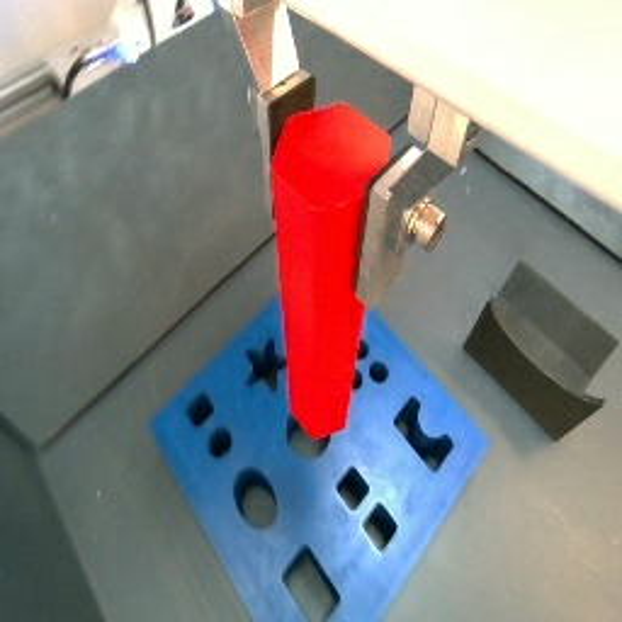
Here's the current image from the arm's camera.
From this vantage point, how far off is the blue block at (195, 457)? (in metres)
Answer:
0.34
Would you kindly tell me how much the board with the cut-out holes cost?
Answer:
Sorry, the photo can't show its price.
Need to know the nearer one: pixel (540, 475) or pixel (368, 32).
Answer:
pixel (368, 32)
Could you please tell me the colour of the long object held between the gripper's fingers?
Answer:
Bright red
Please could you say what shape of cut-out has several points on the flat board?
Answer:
A star shape
